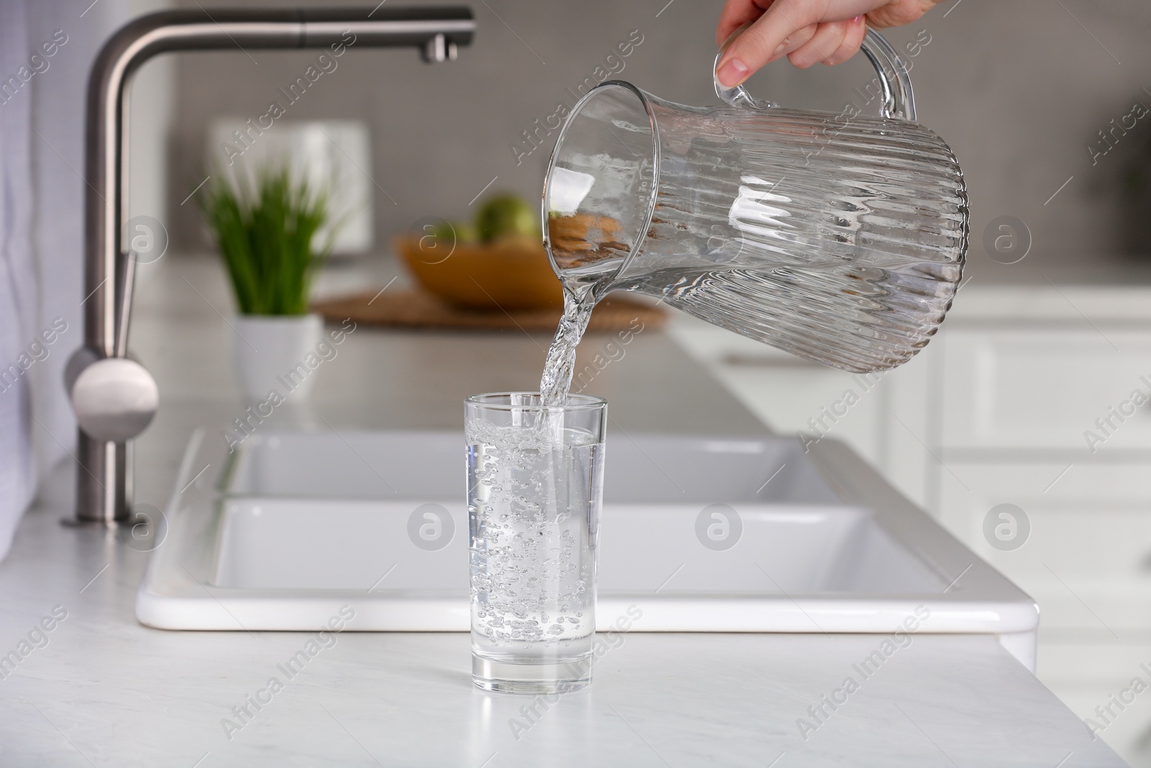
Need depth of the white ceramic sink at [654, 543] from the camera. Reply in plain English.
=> In this image, the depth of the white ceramic sink at [654, 543] is roughly 45.5 in.
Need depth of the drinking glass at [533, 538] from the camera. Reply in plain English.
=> In this image, the depth of the drinking glass at [533, 538] is roughly 35.1 in.
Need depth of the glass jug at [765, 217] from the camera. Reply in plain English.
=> In this image, the depth of the glass jug at [765, 217] is roughly 36.5 in.
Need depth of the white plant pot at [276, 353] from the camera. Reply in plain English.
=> In this image, the depth of the white plant pot at [276, 353] is roughly 59.7 in.
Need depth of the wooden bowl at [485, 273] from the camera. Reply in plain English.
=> In this image, the depth of the wooden bowl at [485, 273] is roughly 79.6 in.
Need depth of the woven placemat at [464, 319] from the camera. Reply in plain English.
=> In this image, the depth of the woven placemat at [464, 319] is roughly 78.5 in.
